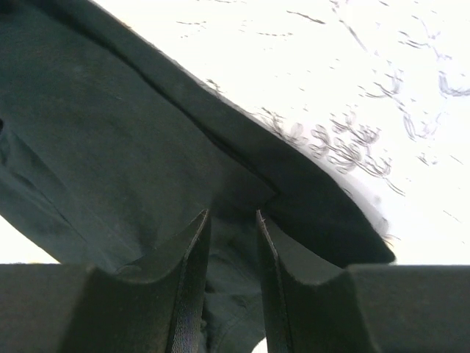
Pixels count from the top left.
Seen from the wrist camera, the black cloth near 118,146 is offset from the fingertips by 2.7 in left.
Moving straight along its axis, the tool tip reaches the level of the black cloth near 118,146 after 1.7 in.
